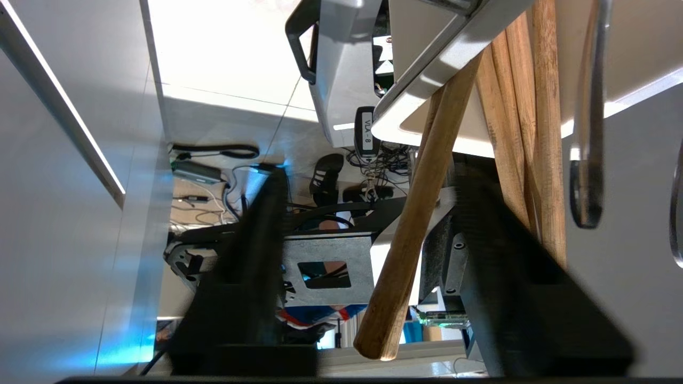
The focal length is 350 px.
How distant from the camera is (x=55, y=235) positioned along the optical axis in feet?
1.068

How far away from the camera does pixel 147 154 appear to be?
730mm

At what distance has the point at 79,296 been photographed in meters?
0.390

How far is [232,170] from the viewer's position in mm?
1123

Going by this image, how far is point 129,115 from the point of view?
0.581 m

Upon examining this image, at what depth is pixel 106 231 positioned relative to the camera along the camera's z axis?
47.4 cm

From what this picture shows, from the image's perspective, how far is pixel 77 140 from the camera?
0.362 meters

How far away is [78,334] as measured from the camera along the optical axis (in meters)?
0.396

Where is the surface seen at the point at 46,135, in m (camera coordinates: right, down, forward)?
(-0.258, -0.054, 0.299)

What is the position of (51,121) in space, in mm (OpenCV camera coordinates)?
(-260, -67, 306)

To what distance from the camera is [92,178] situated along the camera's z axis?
409 mm
